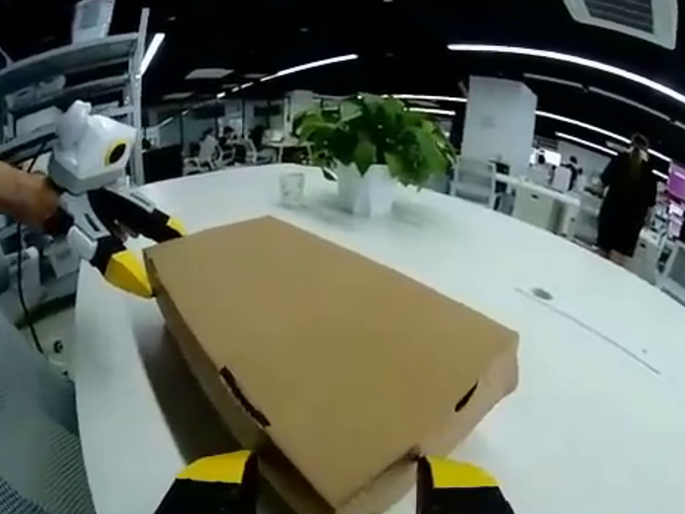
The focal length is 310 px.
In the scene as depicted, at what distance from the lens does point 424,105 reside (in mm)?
5661

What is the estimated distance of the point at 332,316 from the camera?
167 mm

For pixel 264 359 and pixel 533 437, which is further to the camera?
pixel 533 437

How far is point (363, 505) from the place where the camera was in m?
0.084

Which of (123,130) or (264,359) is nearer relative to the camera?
(264,359)

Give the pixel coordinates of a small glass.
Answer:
(290,188)

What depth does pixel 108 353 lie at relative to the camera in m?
0.245

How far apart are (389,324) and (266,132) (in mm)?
6450

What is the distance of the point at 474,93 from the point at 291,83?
12.166ft

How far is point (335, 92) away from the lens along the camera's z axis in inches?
233.16

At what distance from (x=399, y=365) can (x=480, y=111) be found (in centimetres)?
585.8

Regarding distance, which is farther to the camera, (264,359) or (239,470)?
(264,359)

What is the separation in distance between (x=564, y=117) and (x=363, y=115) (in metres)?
6.487

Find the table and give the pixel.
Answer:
(644,420)

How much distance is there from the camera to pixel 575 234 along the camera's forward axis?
2.435m

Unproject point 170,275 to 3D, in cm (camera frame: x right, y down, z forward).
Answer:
(-12.8, 1.0, 20.9)

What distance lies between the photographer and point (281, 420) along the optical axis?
0.339ft

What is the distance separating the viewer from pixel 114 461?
141 millimetres

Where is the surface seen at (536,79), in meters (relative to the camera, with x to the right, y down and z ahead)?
(3.271, -3.221, 3.960)
